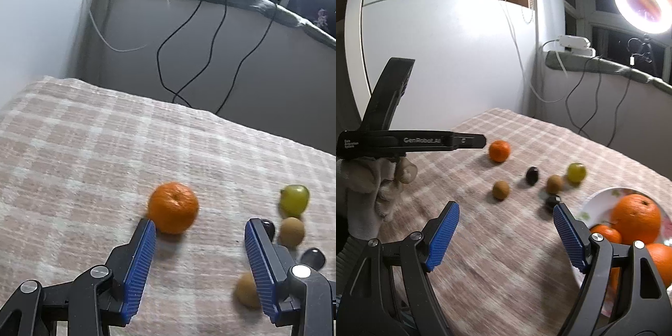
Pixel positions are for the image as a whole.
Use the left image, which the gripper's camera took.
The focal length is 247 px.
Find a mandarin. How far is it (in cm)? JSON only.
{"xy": [173, 208], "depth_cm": 17.1}
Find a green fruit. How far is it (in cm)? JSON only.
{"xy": [294, 197], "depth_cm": 24.3}
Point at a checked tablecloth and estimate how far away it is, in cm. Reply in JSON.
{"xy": [52, 151], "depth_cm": 19.7}
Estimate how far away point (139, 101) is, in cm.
30.5
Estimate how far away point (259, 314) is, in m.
0.15
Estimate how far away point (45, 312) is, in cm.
6.0
